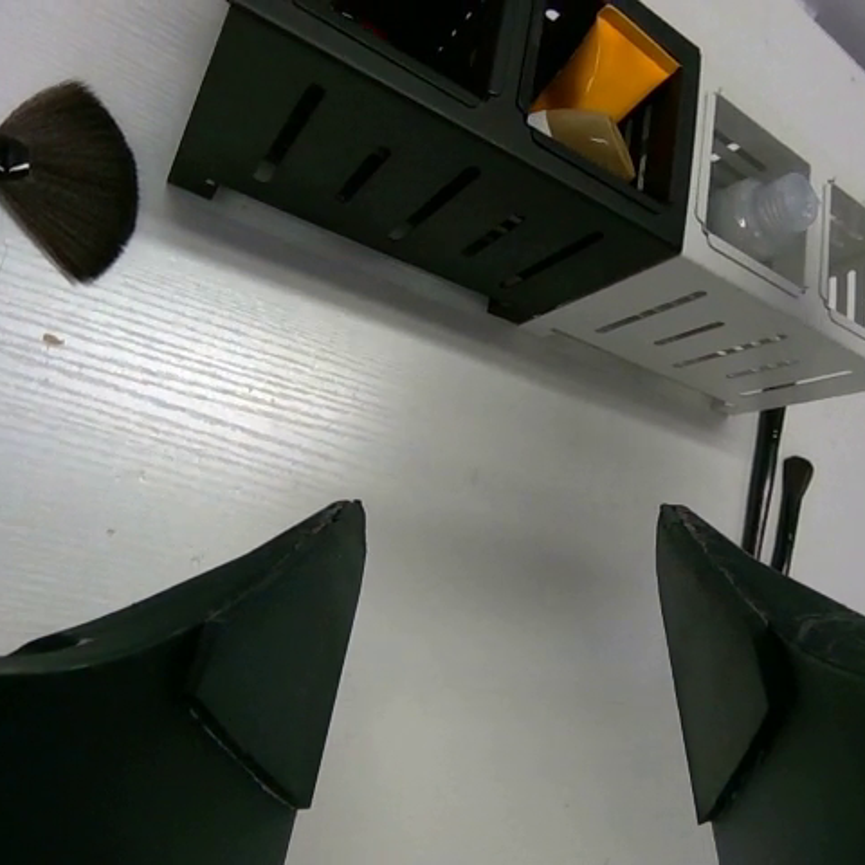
How far across, left or right, is the black fan brush located at (60, 166) from the jaws? Reply in plain English. From here, 18.5 centimeters left.
How far forward along the tool axis does the black fan brush located at (60, 166) sit relative to the gripper's fingertips? Reply in plain English. Approx. 17.9 centimeters.
Based on this wrist cam shot, is the handle located at (795, 469) left of where the TCP is now? (yes/no) no
